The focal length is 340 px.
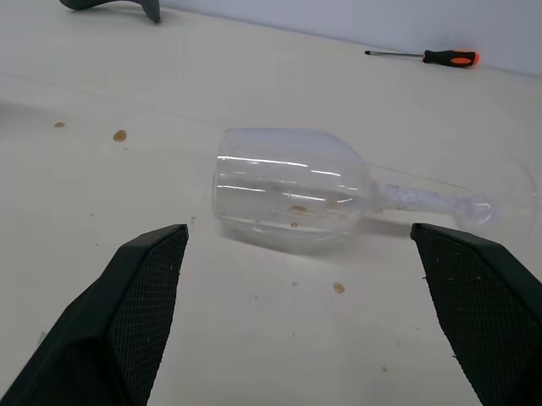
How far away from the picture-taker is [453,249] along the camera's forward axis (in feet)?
0.270

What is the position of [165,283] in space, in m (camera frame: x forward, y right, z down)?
(0.082, -0.025, 0.020)

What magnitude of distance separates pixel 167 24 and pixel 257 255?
0.543 meters

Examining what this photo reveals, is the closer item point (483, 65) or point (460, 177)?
point (460, 177)

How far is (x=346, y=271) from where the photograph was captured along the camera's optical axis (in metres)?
0.217

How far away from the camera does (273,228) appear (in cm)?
23.9

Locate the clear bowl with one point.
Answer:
(288, 188)

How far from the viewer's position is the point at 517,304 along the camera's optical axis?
62mm

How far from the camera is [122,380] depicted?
0.061 m

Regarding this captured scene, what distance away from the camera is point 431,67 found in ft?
1.775

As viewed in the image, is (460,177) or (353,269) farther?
(460,177)

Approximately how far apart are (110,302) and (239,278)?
0.150m

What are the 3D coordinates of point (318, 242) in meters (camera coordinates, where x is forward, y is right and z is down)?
(0.233, 0.036, 0.027)

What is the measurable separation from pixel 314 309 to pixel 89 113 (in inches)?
11.87

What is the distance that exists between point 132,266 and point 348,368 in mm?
133

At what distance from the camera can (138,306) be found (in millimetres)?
67

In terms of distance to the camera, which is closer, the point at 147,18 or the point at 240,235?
the point at 240,235

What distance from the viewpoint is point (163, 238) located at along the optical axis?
0.083 m
